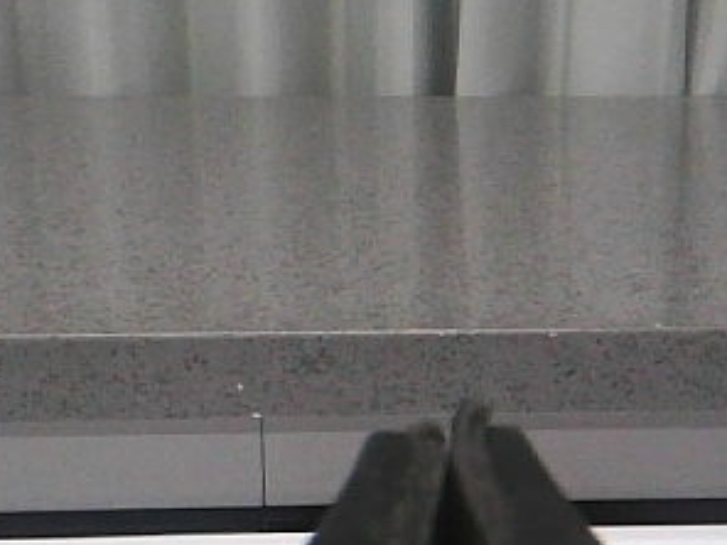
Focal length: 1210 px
What's the distance to the spot at (509, 502) from the camera position?
[1] 154 mm
[2] 95 mm
=> [2] 95 mm
How far does the spot at (706, 521) sit from the spot at (352, 430)?
[1] 78 mm
[2] 37 mm
[3] 18 mm
[4] 162 mm
=> [4] 162 mm
Give the 3D distance separating the spot at (647, 408) and the spot at (131, 504).
[1] 469 mm
[2] 230 mm
[3] 161 mm
[4] 329 mm
=> [2] 230 mm
